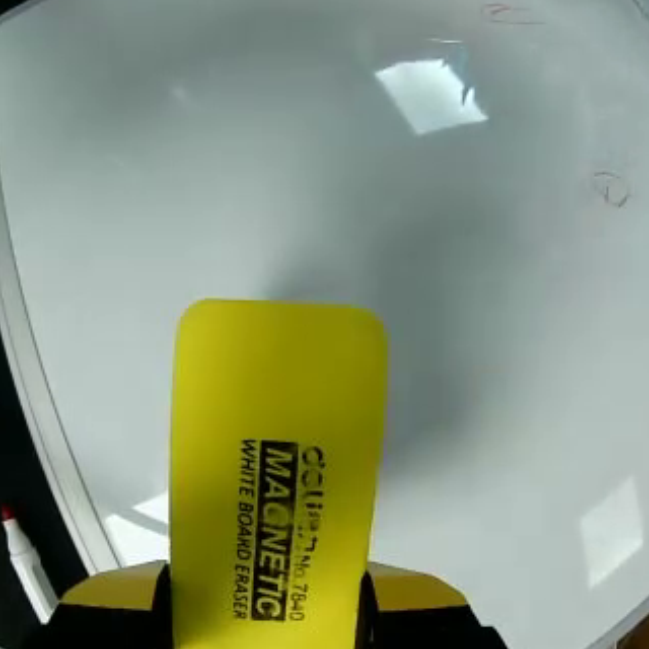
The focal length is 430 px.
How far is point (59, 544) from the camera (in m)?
0.18
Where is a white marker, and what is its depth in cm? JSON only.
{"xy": [39, 591], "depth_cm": 17.3}
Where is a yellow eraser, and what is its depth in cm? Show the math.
Pixel: (278, 382)
Edges: (172, 501), (372, 510)
Apparent span = √((372 − 172)² + (510 − 501)²) = 200 px
True span ≈ 4.3 cm
Distance = focal length × true span / apparent span = 430 × 4.3 / 200 = 9.2 cm
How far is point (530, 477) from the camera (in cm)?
17.4
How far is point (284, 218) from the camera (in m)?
0.18
